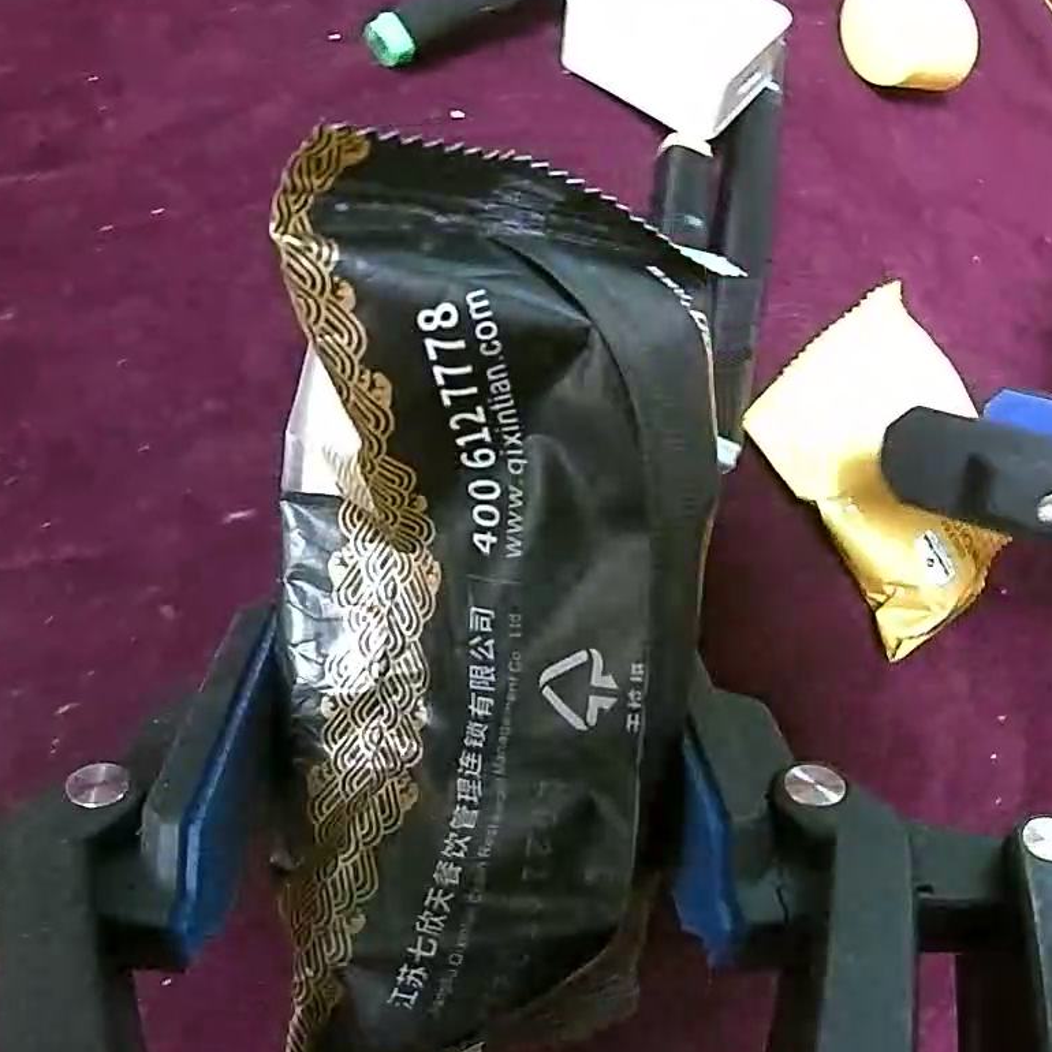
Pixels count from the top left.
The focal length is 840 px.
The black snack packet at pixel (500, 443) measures 4.9 centimetres across.
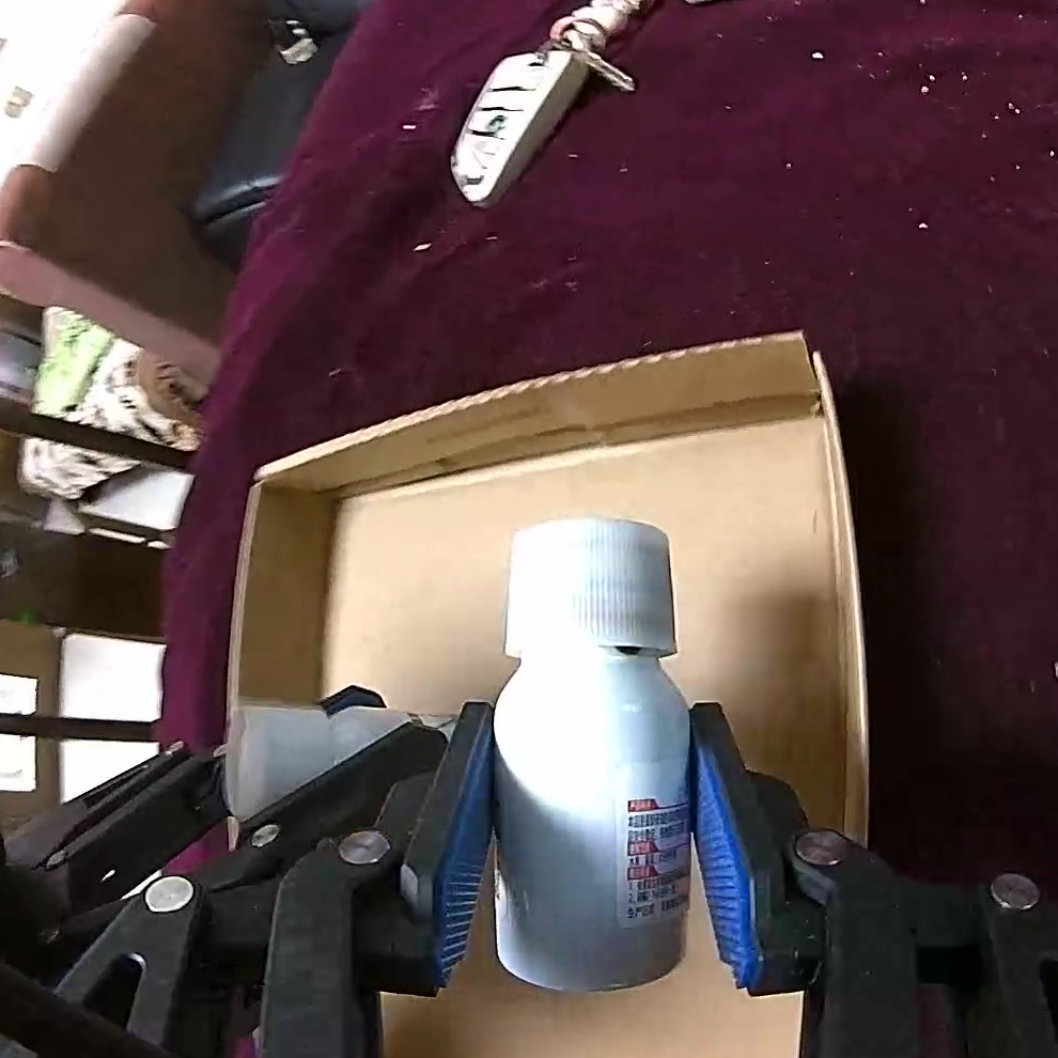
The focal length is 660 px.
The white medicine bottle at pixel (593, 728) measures 3.2 centimetres across.
